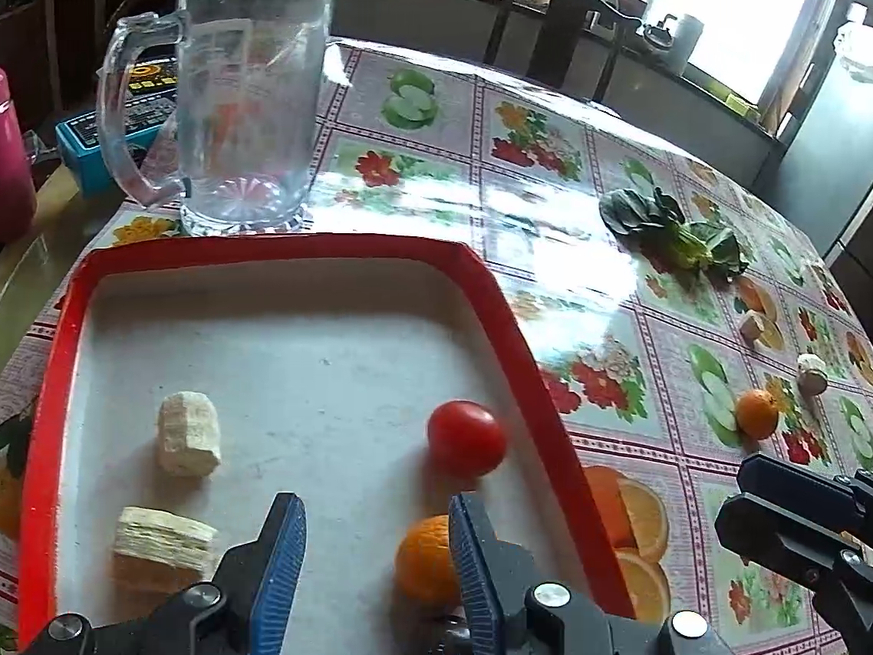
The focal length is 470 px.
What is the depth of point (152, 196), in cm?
21.5
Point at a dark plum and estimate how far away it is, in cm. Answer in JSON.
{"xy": [447, 650], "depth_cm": 13.4}
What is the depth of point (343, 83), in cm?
35.6
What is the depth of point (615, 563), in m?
0.15
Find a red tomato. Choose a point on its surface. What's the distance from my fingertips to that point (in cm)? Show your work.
Where the fingertips would meet: at (374, 507), depth ≈ 13.1 cm
Red tomato: at (466, 437), depth ≈ 17.9 cm
Ahead = object depth − fingertip depth = 17.9 − 13.1 = 4.8 cm
Right of the fingertips ≈ 3.5 cm
Down from the fingertips ≈ -1.4 cm
Distance = √(ahead² + right² + down²) = √(4.8² + 3.5² + (-1.4)²) = 6.1 cm
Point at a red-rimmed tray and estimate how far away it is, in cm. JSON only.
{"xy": [46, 409], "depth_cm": 14.8}
